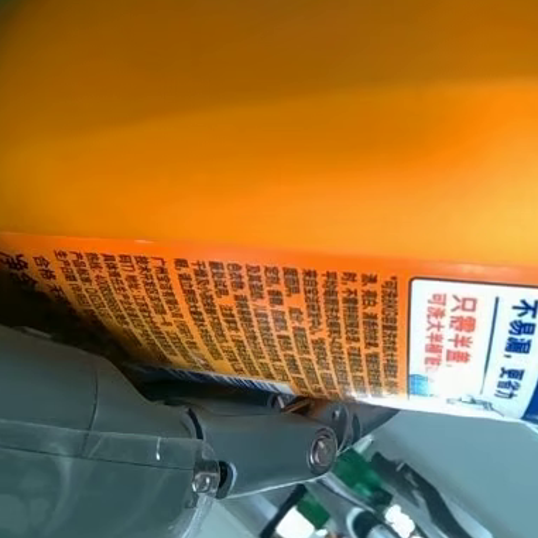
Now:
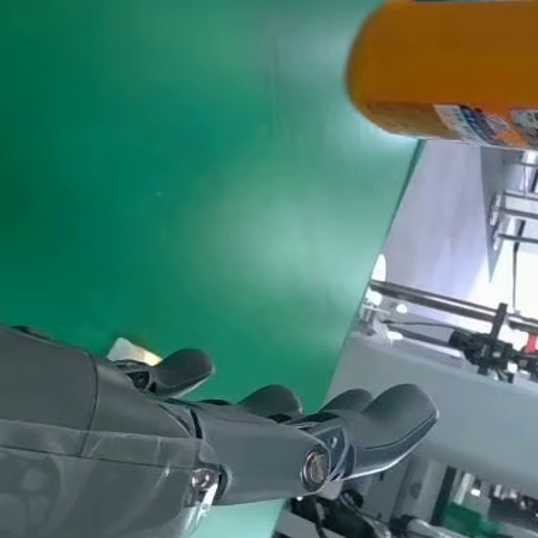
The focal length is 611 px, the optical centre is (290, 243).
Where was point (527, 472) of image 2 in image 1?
[413, 442]
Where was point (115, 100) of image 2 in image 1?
out of view
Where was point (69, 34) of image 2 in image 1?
out of view
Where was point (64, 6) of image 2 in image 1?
out of view
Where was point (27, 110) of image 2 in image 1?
out of view
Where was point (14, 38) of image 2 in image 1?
out of view
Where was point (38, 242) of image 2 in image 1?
out of view
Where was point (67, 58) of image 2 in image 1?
out of view
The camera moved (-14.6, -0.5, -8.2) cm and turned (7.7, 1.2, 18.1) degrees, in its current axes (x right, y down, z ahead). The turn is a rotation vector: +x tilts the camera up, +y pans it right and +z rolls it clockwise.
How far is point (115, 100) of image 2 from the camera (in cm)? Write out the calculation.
Match in image 1: out of view, so can't triangulate
Depth by eye ≈ 36.6 cm
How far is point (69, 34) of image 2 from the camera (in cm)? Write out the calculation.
Match in image 1: out of view, so can't triangulate
Depth by eye ≈ 32.6 cm
